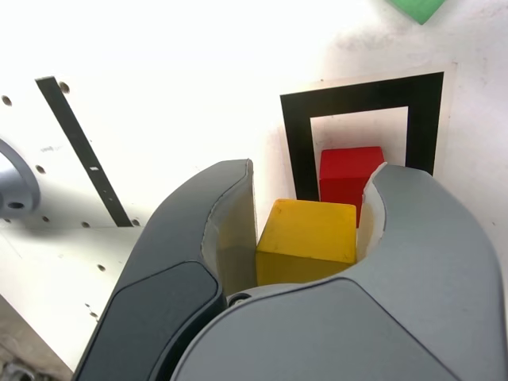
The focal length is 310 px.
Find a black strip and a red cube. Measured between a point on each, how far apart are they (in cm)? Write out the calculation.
Black strip: at (48, 86), depth: about 24.4 cm
Red cube: at (346, 170), depth: about 19.5 cm
Gap across the image: about 23.2 cm
Depth gap = 24.4 - 19.5 = 4.9 cm
Straight-line distance = sqrt(gap across the image^2 + depth gap^2) = sqrt(23.2^2 + 4.9^2) = 23.7 cm
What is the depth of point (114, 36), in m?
0.210
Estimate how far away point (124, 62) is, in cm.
21.9
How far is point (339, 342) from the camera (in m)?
0.052
